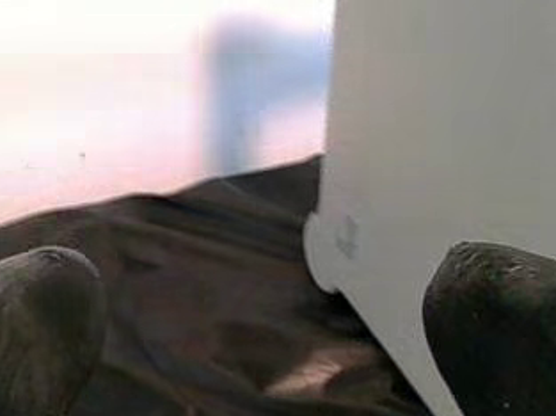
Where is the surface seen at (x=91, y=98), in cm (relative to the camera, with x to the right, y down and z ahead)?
(-13.6, -8.0, 52.0)

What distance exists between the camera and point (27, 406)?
0.228 feet

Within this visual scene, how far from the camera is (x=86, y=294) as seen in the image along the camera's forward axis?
0.09 meters

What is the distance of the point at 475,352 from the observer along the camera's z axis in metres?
0.09

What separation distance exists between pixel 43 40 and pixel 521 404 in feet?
1.56

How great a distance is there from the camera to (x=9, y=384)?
0.220 ft

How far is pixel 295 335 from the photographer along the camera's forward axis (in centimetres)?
44.2

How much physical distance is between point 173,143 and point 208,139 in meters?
0.03

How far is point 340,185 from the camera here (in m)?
0.41

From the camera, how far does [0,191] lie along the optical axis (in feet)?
1.73

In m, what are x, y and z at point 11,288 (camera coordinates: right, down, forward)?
(-0.030, 0.009, 0.078)

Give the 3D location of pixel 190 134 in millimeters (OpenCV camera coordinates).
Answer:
(-67, -56, 554)

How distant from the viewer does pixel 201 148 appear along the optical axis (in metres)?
0.56

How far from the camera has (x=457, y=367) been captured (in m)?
0.09
